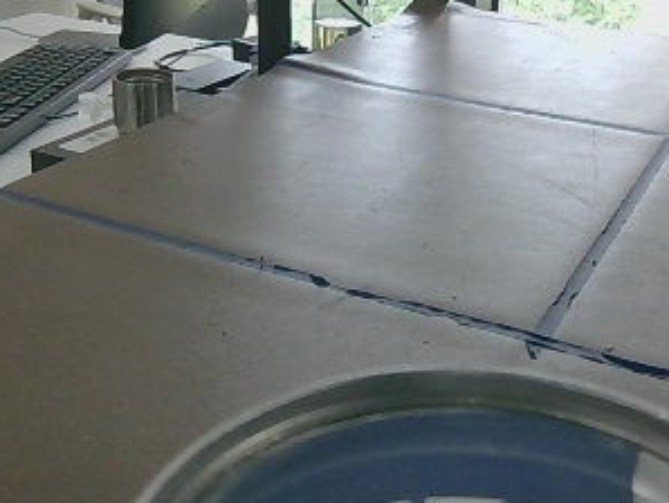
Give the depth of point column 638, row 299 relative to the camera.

Around 62.3 cm.

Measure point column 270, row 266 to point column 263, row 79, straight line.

Around 42.1 cm.

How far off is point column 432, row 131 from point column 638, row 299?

Around 32.3 cm.

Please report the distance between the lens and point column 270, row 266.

Around 65.0 cm.

